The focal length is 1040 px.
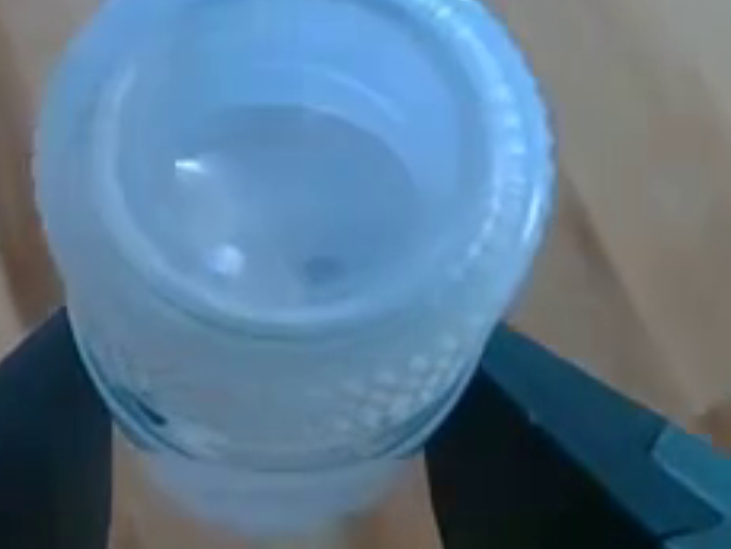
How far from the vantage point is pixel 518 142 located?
2.84 inches

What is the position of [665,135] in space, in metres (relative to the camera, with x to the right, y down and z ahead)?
(0.071, -0.034, 0.265)

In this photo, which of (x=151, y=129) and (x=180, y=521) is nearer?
(x=151, y=129)

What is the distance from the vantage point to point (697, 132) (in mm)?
268

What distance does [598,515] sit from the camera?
0.072 meters

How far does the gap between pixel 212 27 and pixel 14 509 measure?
3.5 cm

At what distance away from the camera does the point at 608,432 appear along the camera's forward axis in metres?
0.082

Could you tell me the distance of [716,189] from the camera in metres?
0.264

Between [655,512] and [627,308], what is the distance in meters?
0.185

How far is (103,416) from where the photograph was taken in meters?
0.087

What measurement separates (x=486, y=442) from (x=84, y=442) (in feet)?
0.105

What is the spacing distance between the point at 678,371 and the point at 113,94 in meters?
0.203

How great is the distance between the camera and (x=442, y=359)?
7.7cm

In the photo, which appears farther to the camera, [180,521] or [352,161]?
[180,521]

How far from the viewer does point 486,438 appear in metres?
0.088

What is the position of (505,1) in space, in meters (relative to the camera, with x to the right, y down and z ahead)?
(0.034, -0.069, 0.265)

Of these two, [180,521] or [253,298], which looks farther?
[180,521]
